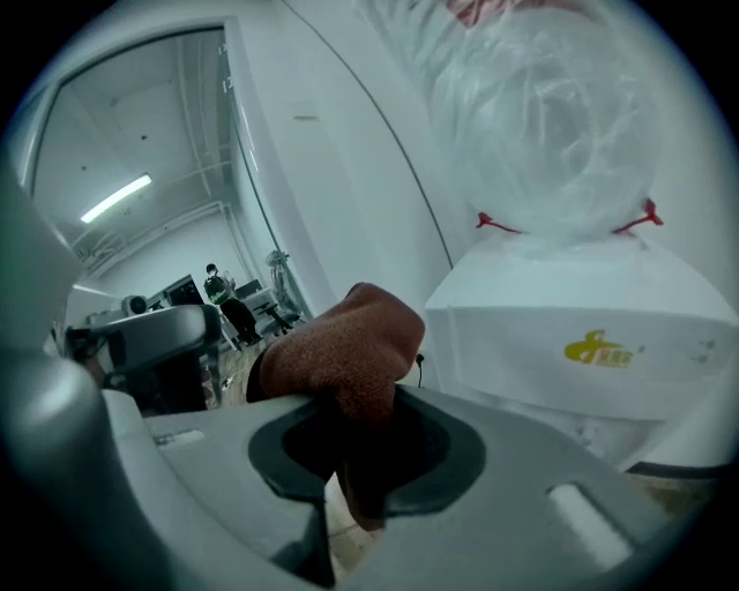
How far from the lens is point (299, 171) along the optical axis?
1.501ft

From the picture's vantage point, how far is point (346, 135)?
42.9 cm

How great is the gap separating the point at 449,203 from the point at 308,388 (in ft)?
1.431

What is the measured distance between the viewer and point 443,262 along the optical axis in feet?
1.477

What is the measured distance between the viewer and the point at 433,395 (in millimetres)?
82

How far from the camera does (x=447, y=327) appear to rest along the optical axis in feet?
0.498

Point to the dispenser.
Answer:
(589,346)

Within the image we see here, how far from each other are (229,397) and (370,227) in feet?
7.813

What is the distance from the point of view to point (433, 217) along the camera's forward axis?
1.317ft

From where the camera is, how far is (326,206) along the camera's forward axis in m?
0.520

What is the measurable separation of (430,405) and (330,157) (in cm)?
70.6

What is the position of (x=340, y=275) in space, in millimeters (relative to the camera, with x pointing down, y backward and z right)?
(-75, -575, -104)

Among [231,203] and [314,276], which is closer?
[314,276]

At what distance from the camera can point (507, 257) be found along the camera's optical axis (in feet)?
0.498

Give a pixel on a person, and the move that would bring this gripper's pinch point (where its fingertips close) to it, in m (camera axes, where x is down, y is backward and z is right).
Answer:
(218, 294), offset (-0.098, -2.294, -2.568)

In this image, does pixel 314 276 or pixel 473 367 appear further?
pixel 314 276

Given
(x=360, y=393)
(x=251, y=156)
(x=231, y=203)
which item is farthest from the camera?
(x=231, y=203)

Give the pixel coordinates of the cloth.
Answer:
[345, 346]

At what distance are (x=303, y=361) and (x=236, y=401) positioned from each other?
229.2 cm

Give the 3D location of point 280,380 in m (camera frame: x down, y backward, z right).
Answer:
(0.046, -0.086, -0.051)
